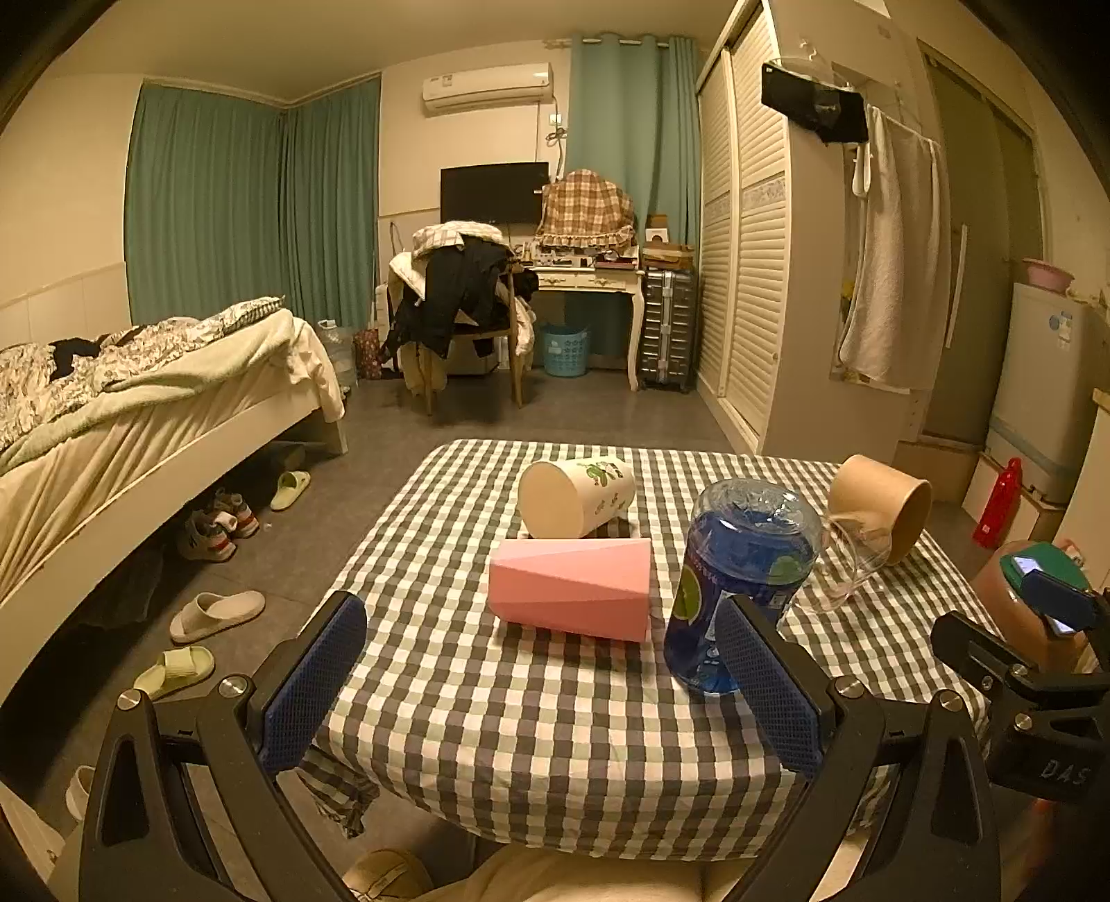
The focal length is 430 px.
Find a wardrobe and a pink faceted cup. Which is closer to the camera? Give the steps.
Wardrobe: pixel (764, 243), depth ≈ 133.4 cm
Pink faceted cup: pixel (573, 587), depth ≈ 23.3 cm
Compare the depths: 23.3 < 133.4
Answer: pink faceted cup
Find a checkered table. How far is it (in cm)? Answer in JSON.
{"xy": [528, 729], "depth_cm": 19.4}
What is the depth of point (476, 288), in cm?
155.0
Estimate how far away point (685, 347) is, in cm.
228.6
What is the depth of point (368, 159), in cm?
239.9
